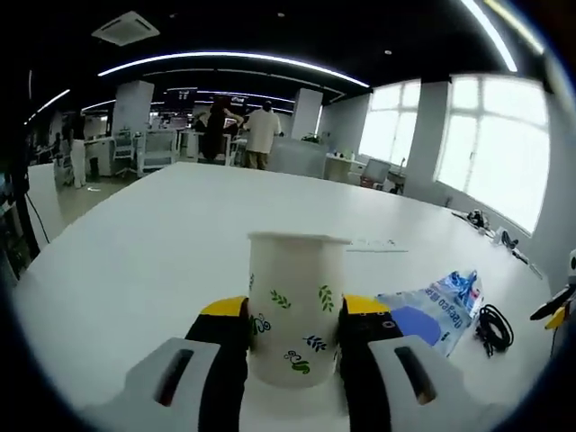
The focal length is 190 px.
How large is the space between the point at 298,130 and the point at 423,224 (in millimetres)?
5491

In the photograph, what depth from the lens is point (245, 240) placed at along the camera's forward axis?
0.978 ft

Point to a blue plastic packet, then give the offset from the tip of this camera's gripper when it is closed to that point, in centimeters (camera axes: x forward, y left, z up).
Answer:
[438, 309], offset (6.1, -20.7, -8.4)

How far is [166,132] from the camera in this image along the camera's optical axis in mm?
1980

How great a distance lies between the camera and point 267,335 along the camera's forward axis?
0.238 ft

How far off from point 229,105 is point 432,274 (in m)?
3.323

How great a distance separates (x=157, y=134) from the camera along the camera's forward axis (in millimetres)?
1902

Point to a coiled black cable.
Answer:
(493, 327)

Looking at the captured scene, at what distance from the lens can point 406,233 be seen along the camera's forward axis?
465 mm

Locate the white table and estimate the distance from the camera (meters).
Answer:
(162, 243), 0.234 meters

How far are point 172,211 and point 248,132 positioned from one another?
7.764 feet

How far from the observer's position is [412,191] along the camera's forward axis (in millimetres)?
2559

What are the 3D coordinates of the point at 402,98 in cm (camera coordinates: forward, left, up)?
(275.7, -211.2, 225.1)

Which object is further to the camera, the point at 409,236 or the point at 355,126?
the point at 355,126

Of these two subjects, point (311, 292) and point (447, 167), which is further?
point (447, 167)

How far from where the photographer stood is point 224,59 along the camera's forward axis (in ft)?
10.899

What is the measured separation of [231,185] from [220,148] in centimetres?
180.3

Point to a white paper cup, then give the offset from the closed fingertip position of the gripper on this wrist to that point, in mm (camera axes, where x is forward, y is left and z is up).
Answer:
(296, 306), offset (-54, -3, 13)

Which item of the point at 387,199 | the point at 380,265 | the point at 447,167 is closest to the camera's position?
the point at 380,265

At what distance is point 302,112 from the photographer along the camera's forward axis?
5.235m

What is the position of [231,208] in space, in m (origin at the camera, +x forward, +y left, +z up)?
(0.400, 0.137, 0.012)
